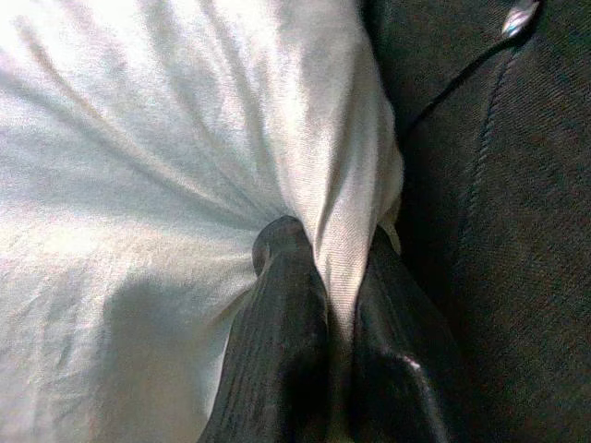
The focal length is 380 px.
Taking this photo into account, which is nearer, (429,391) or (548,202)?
(429,391)

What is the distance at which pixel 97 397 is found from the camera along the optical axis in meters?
0.091

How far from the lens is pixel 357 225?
0.070m

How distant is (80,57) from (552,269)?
0.131 metres

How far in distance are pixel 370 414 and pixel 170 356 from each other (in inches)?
2.25

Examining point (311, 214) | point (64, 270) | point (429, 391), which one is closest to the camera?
point (429, 391)

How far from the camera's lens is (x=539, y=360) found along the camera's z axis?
103 millimetres

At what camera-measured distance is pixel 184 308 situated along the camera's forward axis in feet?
0.315

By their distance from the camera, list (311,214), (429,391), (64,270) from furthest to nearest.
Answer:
(64,270) > (311,214) > (429,391)

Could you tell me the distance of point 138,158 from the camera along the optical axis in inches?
3.77

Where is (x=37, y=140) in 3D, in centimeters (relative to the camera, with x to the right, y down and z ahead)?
(-6.8, -2.1, 9.9)

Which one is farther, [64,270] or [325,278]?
[64,270]

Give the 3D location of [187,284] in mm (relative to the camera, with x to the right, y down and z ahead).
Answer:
(-27, 16, 95)

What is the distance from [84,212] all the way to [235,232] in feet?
0.135

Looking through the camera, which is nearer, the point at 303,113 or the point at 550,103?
the point at 303,113

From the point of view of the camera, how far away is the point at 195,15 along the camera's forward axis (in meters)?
0.088

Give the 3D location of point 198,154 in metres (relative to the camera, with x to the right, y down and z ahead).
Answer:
(-0.024, -0.016, 0.093)

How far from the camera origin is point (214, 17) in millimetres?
86

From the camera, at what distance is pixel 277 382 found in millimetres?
54

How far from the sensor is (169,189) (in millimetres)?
98

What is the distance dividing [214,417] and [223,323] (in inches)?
1.74

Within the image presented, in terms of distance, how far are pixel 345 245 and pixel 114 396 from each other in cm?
6.9
